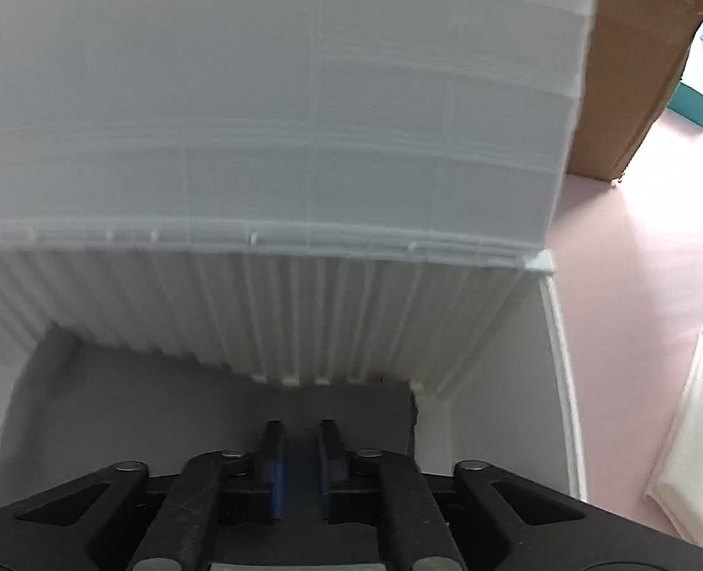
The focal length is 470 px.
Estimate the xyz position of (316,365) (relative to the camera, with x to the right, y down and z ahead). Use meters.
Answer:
(-0.012, 0.028, 0.166)

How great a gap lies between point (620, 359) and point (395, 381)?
0.127 m

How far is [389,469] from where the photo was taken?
89 millimetres

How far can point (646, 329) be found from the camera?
0.224m

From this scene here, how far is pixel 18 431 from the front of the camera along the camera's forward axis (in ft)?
0.503

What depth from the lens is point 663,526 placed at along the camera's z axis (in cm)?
16.5

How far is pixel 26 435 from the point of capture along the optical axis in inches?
6.04

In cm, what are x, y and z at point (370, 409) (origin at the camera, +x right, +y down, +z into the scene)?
(0.7, 4.3, 16.2)

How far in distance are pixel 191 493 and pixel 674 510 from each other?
219 millimetres

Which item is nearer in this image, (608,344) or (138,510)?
(138,510)

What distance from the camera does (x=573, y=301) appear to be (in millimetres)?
230

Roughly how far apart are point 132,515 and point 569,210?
277mm

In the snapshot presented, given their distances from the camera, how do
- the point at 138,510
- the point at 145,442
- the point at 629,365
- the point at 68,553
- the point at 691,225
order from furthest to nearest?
the point at 691,225 > the point at 629,365 > the point at 145,442 > the point at 138,510 > the point at 68,553

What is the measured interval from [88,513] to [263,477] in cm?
3.7

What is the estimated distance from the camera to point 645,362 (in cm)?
21.3

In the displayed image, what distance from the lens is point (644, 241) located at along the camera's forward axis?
0.856ft

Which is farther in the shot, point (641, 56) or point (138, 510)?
point (641, 56)

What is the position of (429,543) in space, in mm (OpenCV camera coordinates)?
(12, 37, 62)

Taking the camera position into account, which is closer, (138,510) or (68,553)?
(68,553)

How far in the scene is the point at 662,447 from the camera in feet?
0.614

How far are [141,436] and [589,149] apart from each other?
261mm

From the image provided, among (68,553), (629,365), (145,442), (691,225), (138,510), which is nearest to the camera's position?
(68,553)

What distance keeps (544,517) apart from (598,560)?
18 millimetres
